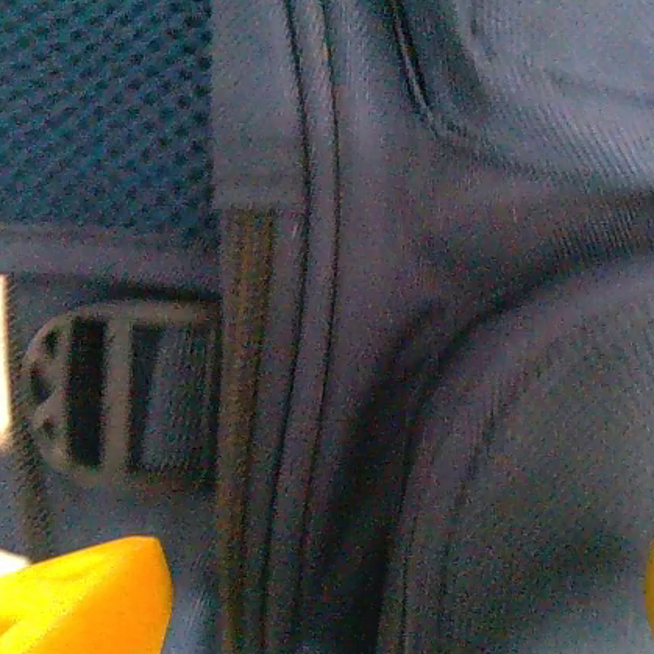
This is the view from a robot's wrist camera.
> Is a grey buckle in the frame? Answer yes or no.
Yes.
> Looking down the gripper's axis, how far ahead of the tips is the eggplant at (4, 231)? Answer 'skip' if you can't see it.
skip
